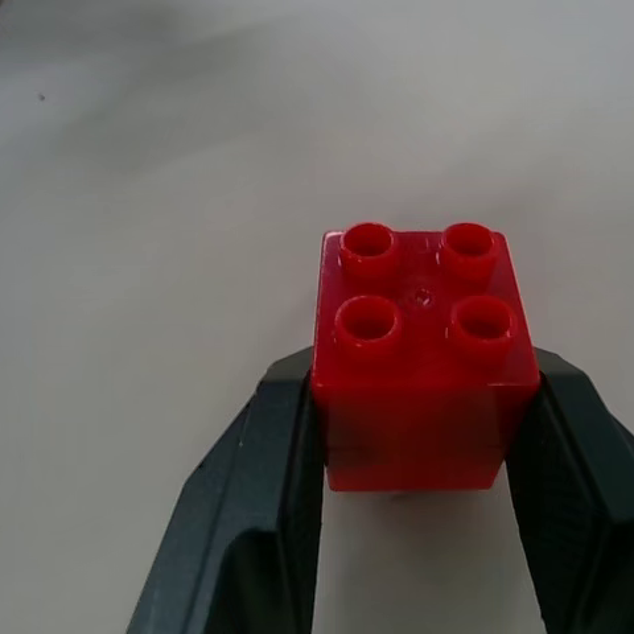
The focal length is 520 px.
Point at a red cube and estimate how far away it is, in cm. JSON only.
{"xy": [427, 377], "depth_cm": 7.2}
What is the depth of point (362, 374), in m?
0.071
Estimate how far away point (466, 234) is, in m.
0.085
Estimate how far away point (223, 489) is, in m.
0.060
